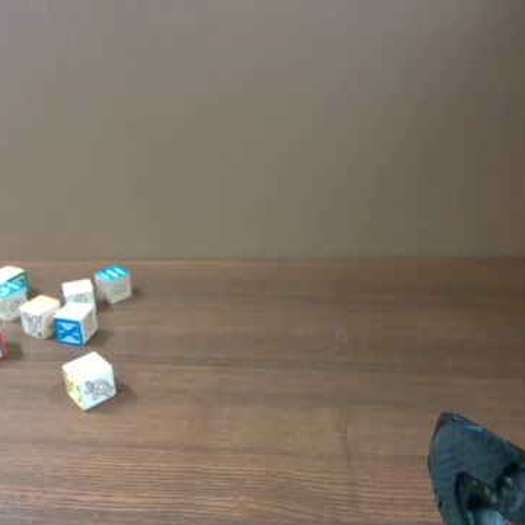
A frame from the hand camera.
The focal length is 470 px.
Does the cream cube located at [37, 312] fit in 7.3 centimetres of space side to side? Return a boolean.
True
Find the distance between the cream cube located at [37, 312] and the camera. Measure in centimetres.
46.6 centimetres
